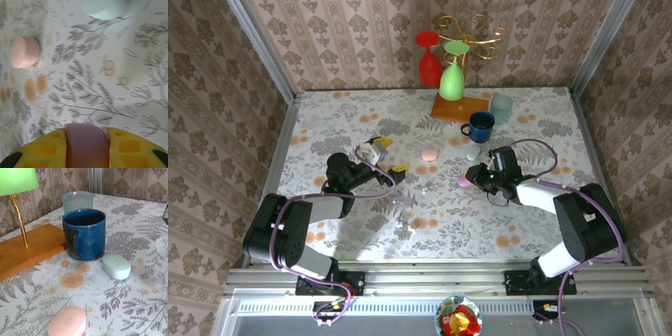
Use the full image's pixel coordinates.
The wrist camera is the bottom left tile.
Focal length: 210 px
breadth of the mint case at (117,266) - 51 mm
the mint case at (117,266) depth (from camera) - 374 mm
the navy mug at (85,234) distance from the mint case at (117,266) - 84 mm
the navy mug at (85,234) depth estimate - 397 mm
